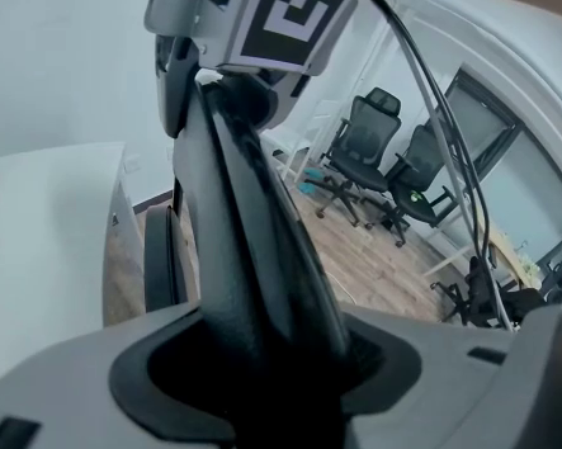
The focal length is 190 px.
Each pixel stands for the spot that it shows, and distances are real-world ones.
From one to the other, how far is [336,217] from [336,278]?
634 mm

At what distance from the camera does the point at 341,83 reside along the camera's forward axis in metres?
1.72

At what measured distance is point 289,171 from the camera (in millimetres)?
1871

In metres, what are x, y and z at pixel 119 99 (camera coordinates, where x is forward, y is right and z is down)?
(0.541, -0.671, -0.518)

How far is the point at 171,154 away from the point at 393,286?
1.93m

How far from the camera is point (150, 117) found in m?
0.72

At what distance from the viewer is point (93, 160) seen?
29.4 cm

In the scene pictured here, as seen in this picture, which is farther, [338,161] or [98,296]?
[338,161]

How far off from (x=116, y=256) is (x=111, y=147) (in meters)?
0.81

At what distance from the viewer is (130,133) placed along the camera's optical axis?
0.69 m

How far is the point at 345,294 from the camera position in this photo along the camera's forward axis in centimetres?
127.5

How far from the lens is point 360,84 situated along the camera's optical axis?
1603 mm

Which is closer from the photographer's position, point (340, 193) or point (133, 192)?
point (133, 192)

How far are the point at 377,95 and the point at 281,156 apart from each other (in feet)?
3.91

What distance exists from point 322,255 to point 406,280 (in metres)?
0.90

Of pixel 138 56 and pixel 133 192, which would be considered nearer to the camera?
pixel 138 56

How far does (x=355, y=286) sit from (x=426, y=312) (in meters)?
0.83

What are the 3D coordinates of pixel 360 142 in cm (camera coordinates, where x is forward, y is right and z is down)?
(168.6, 78.3, -78.0)

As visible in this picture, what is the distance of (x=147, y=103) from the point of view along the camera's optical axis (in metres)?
0.66

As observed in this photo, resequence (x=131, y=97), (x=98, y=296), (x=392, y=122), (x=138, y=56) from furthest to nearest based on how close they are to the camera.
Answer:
1. (x=392, y=122)
2. (x=131, y=97)
3. (x=138, y=56)
4. (x=98, y=296)

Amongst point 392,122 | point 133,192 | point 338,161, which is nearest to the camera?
point 133,192

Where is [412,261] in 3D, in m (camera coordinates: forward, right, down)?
(1.790, 1.373, 0.404)

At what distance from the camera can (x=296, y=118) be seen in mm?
1871
